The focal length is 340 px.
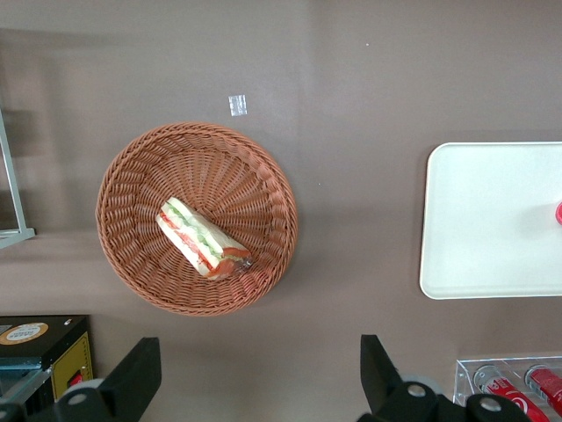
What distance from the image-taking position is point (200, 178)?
527 millimetres

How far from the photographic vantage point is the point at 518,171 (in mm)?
551

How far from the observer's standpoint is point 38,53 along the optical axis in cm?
50.3

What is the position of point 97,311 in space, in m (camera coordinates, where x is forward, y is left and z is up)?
(0.584, 0.321, -0.165)

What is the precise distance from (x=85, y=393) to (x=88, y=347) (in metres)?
0.574

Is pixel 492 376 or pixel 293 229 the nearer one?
pixel 293 229

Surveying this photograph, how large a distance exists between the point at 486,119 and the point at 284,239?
1.225 feet

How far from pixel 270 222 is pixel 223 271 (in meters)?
0.123

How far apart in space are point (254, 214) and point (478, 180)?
368mm

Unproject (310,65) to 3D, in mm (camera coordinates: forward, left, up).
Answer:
(515, -41, 228)

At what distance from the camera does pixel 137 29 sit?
500 mm

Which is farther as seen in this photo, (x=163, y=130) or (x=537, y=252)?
(x=537, y=252)

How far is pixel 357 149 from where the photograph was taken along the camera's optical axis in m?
0.540

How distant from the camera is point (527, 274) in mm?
587

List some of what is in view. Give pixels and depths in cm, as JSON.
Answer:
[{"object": "sandwich", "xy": [203, 242], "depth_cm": 45.6}, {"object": "cream tray", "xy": [492, 220], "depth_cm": 56.6}, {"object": "round reddish-brown wicker basket", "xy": [132, 176], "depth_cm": 51.0}]

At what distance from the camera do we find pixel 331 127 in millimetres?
533

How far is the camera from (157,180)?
52.8 cm

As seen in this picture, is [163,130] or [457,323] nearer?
[163,130]
